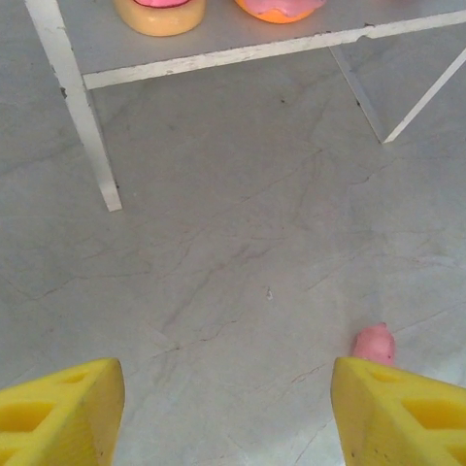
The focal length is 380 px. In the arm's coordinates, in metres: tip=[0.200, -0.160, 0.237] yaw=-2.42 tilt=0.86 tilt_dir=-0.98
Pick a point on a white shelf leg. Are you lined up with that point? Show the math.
White shelf leg: at (53, 24)
Going straight down, the gripper lands at: (185, 389)
Offset right in the image ≈ -0.069 m
Offset up in the image ≈ 0.138 m
Image right, in the arm's axes = (cos(yaw), sin(yaw)) = (cos(-2.42), sin(-2.42)) = (-0.751, -0.661)
Image up, in the arm's axes = (-sin(yaw), cos(yaw)) = (0.661, -0.751)
Move = offset right × image right + offset up × image up = -0.069 × (-0.751, -0.661) + 0.138 × (0.661, -0.751) = (0.143, -0.058) m
Goal = tip + move = (0.200, -0.160) + (0.143, -0.058) = (0.343, -0.218) m
Distance to move = √(0.143² + (-0.058)²) = 0.154 m
Lined up (within 0.02 m)? 0.154 ≥ 0.02, so no
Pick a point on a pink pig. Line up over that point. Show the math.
Pink pig: at (376, 345)
Going straight down, the gripper lands at: (185, 389)
Offset right in the image ≈ 0.147 m
Offset up in the image ≈ 0.031 m
Image right, in the arm's axes = (cos(yaw), sin(yaw)) = (cos(-2.42), sin(-2.42)) = (-0.751, -0.661)
Image up, in the arm's axes = (-sin(yaw), cos(yaw)) = (0.661, -0.751)
Move = offset right × image right + offset up × image up = 0.147 × (-0.751, -0.661) + 0.031 × (0.661, -0.751) = (-0.090, -0.120) m
Goal = tip + move = (0.200, -0.160) + (-0.090, -0.120) = (0.110, -0.280) m
Distance to move = √((-0.090)² + (-0.120)²) = 0.150 m
Lined up before moving (within 0.02 m)? 0.150 ≥ 0.02, so no
